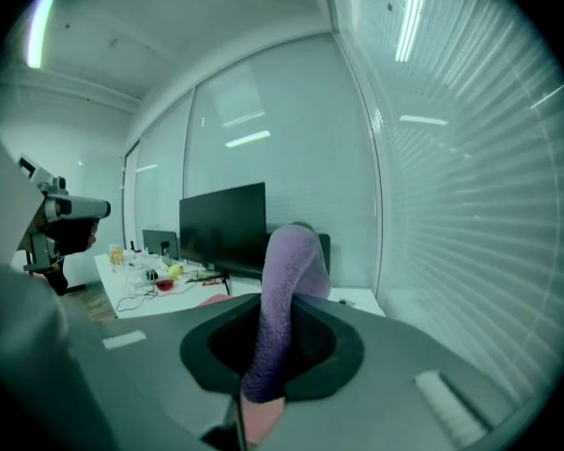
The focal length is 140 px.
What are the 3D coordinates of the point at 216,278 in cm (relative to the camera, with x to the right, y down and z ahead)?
(-37.8, 31.0, 75.0)

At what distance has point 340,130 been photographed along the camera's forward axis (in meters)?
0.609

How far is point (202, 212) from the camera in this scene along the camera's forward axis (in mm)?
712

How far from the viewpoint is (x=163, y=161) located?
1139 mm

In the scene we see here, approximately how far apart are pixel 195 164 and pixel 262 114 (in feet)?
2.045

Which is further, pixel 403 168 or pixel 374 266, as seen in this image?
pixel 374 266

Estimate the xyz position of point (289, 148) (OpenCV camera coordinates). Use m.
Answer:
(0.041, -0.410, 0.705)

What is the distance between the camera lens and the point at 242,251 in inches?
23.88

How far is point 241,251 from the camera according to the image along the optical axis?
23.99 inches

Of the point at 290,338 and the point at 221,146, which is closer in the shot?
the point at 290,338

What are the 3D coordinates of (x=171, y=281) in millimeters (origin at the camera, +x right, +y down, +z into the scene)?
(-613, 315, 640)

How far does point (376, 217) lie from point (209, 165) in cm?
106.8

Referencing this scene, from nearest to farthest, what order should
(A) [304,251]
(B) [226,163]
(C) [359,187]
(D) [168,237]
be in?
(A) [304,251]
(C) [359,187]
(B) [226,163]
(D) [168,237]

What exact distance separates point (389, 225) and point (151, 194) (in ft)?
6.919

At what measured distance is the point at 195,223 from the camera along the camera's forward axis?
74.0 cm

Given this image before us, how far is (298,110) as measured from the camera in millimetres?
667

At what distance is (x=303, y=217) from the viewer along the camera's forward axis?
2.331 ft

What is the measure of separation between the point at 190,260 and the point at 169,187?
82.3cm

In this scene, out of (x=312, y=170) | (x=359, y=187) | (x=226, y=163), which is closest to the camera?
(x=359, y=187)

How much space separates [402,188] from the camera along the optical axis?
0.419 metres

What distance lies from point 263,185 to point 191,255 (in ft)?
2.026

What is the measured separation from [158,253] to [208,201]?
43.48 inches
